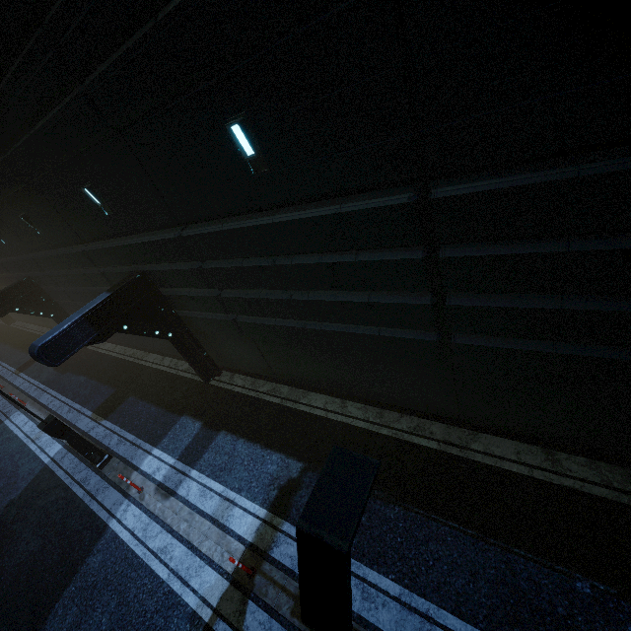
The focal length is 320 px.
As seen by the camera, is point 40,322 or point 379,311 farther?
point 40,322

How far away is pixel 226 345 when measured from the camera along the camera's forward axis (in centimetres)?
1144

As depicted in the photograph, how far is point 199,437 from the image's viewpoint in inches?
412

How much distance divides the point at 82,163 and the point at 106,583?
34.7ft

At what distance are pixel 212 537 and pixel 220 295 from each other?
244 inches

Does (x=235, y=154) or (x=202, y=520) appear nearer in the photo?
(x=235, y=154)

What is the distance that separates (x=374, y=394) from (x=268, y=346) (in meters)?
3.54

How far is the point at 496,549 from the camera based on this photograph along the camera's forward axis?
5793mm

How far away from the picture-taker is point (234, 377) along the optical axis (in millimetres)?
12266

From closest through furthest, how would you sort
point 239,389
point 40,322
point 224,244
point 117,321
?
point 224,244, point 117,321, point 239,389, point 40,322

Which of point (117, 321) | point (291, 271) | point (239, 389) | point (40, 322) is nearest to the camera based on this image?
point (291, 271)

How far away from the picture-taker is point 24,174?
953cm

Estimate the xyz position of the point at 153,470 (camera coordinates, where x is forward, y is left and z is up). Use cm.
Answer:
(1007, 518, -496)

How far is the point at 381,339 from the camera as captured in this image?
6852 mm

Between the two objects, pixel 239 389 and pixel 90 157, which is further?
pixel 239 389

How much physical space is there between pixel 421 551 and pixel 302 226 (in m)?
6.66

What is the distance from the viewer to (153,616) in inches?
271

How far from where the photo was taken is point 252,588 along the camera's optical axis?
6.64m

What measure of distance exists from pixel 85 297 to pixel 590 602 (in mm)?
18851

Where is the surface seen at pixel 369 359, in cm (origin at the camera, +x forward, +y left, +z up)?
(790, -135, -110)

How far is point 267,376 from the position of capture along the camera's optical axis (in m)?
11.5

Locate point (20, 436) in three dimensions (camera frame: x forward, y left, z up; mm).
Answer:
(14312, 13396, -5479)

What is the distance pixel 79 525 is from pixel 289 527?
6.92m
